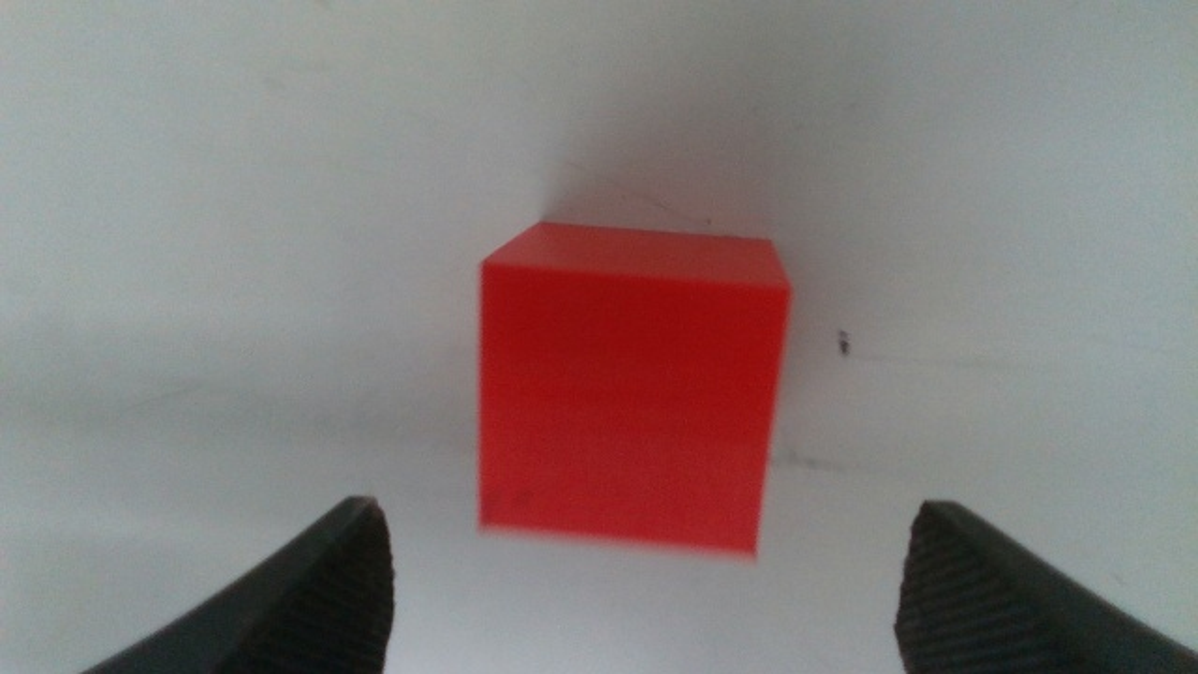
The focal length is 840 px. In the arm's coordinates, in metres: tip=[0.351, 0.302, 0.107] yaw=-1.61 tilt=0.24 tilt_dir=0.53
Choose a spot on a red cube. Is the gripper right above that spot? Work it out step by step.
Red cube: pixel (629, 390)
Going straight down, the gripper lands at: (650, 513)
Gap right in the image ≈ -0.003 m
Gap up in the image ≈ 0.021 m
Image right, in the arm's axes = (cos(yaw), sin(yaw)) = (cos(-1.61), sin(-1.61)) = (-0.039, -0.999)
Image up, in the arm's axes = (-sin(yaw), cos(yaw)) = (0.999, -0.039)
Move = gap right × image right + gap up × image up = -0.003 × (-0.039, -0.999) + 0.021 × (0.999, -0.039) = (0.021, 0.002) m
Target = tip + move = (0.351, 0.302) + (0.021, 0.002) = (0.372, 0.304) m
Distance to move = √(0.021² + 0.002²) = 0.021 m
Lined up (within 0.02 m)? 0.021 ≥ 0.02, so no
